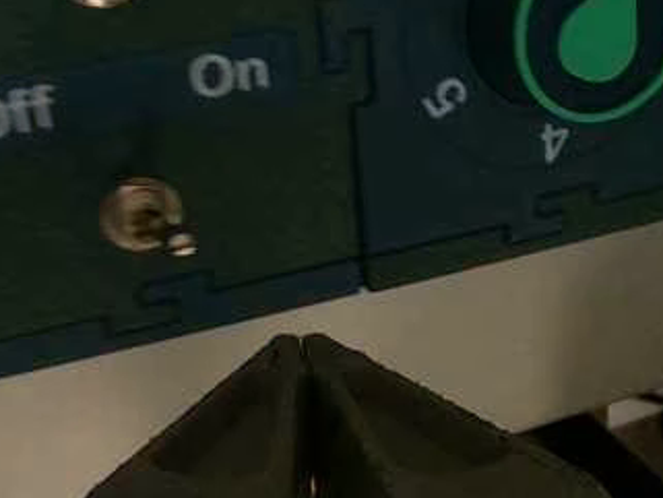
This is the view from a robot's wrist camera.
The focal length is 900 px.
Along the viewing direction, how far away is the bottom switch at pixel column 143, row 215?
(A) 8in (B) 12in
(A) 8in
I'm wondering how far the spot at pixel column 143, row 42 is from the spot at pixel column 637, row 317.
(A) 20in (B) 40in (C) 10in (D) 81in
(C) 10in
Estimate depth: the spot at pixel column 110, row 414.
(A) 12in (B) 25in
(A) 12in
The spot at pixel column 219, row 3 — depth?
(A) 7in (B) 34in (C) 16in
(A) 7in
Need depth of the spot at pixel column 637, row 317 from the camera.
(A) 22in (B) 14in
(B) 14in
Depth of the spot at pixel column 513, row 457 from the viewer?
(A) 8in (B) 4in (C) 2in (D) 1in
(B) 4in
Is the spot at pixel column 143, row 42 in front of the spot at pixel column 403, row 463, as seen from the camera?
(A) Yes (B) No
(B) No
